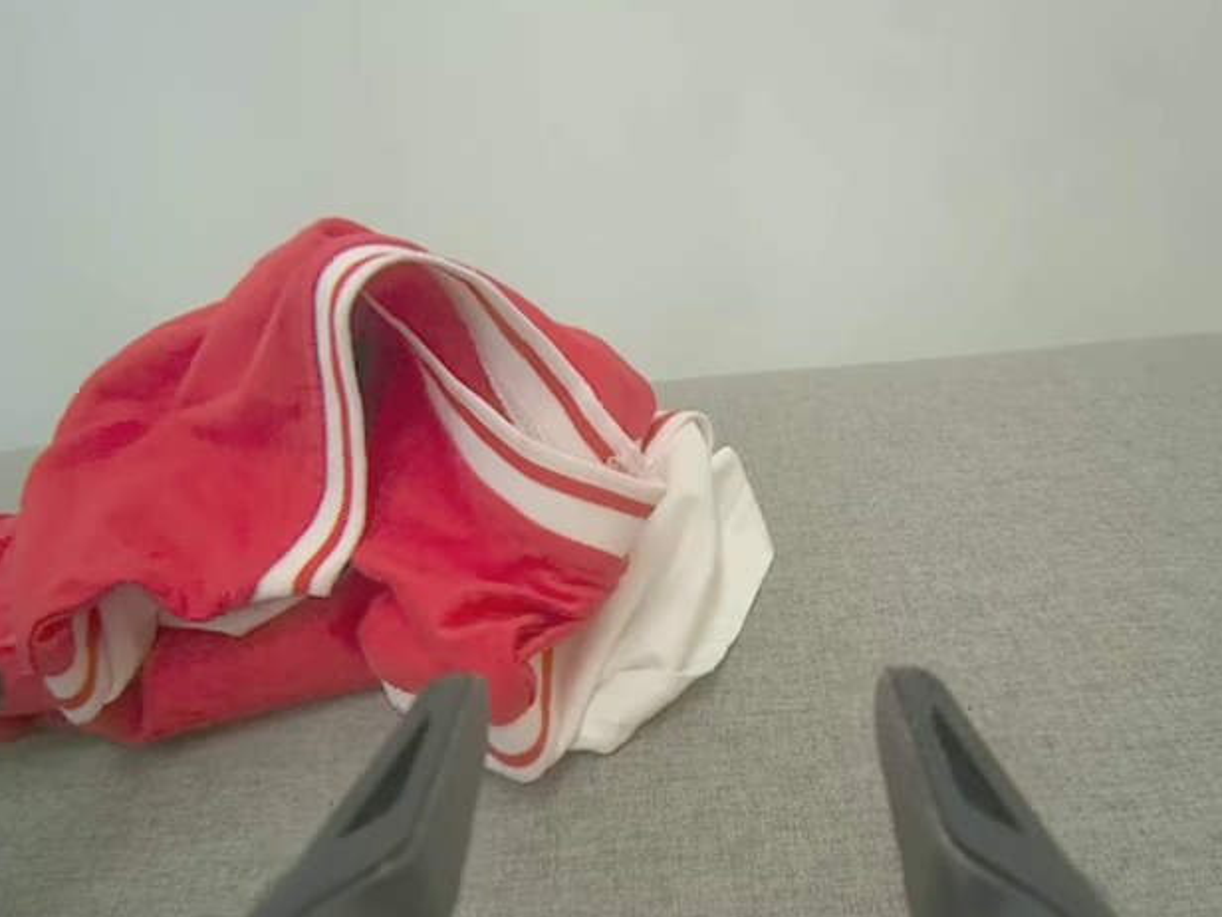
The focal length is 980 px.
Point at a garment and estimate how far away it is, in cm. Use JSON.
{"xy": [338, 483], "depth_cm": 22.1}
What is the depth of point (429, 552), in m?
0.216
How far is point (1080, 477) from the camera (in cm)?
31.5
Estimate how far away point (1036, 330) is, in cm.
63.5
